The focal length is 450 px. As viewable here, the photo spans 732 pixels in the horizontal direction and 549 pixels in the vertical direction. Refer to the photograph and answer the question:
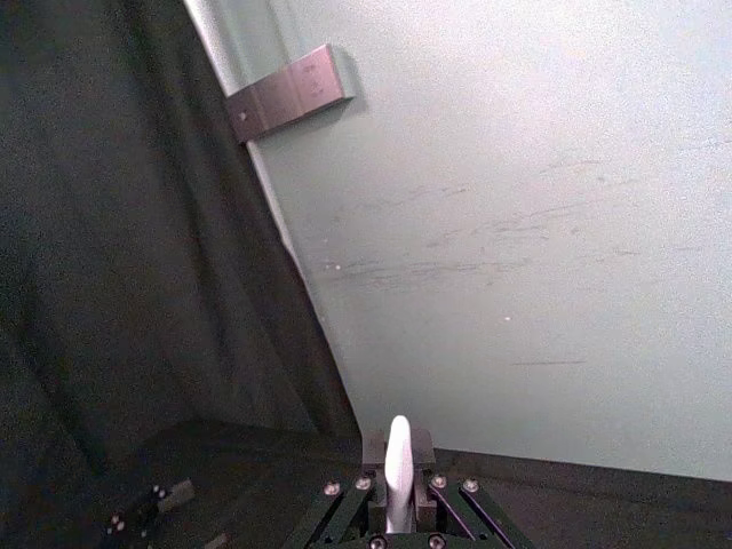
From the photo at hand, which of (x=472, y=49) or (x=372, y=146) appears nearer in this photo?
(x=472, y=49)

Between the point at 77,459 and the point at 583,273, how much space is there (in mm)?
890

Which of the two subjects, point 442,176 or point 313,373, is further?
point 313,373

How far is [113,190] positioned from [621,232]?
0.83 metres

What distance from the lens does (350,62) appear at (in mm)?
758

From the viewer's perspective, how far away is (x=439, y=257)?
81.6 centimetres

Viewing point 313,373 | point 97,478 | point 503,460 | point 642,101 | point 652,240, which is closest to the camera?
point 503,460

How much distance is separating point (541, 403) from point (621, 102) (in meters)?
0.52

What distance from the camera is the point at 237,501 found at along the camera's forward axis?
60.2 cm

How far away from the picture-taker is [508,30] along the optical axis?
2.068ft

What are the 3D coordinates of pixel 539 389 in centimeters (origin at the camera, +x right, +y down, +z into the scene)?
(31.7, 20.8, 81.8)

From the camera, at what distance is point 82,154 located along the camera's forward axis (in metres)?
0.75

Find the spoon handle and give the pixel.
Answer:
(397,463)

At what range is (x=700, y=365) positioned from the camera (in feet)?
2.20

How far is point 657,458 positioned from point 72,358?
1.00 m

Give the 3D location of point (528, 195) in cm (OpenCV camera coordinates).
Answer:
(25.6, -12.5, 70.2)

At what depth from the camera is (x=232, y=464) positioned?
68.8 cm

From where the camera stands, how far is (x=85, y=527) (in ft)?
2.16
